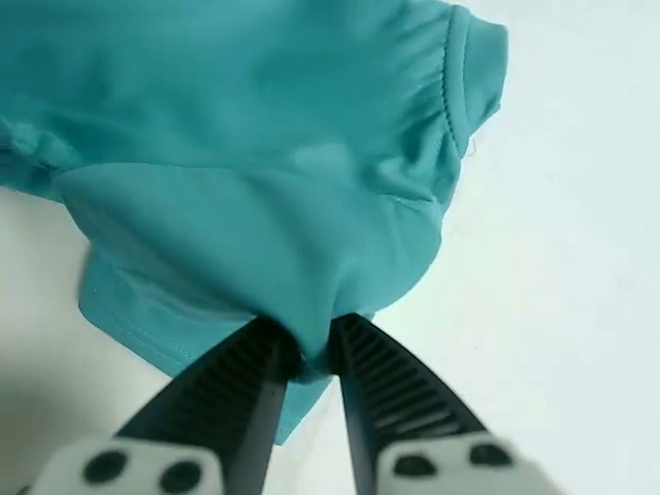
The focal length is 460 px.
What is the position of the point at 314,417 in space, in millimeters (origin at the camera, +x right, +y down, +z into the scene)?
(-13, 85, 233)

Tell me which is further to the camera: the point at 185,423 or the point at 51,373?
the point at 51,373

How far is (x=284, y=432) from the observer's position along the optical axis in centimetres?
22.5

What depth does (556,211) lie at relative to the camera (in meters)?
0.26

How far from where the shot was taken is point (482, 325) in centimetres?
25.1

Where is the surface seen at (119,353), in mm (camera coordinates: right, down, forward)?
(-99, 47, 210)

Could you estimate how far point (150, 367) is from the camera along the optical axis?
0.21 m

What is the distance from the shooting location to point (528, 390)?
26.1 cm

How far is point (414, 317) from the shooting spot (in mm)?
241

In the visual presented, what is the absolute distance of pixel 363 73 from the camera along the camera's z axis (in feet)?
0.72

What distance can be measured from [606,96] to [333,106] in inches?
6.17

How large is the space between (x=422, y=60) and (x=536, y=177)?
0.294 feet

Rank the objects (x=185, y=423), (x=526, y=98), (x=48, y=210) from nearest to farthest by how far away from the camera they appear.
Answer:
(x=185, y=423) → (x=48, y=210) → (x=526, y=98)

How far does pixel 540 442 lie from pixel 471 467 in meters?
0.23

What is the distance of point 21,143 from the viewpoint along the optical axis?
0.601 ft

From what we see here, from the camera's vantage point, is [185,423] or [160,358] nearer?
[185,423]

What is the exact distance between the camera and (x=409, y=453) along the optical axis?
0.08m

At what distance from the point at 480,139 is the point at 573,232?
0.08m

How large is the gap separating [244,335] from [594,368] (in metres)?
0.24

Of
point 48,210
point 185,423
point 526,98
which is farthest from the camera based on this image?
point 526,98

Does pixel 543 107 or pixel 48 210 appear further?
pixel 543 107

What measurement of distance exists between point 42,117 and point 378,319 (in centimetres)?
17.3

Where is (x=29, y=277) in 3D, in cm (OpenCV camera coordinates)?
(-13.3, 1.3, 20.0)
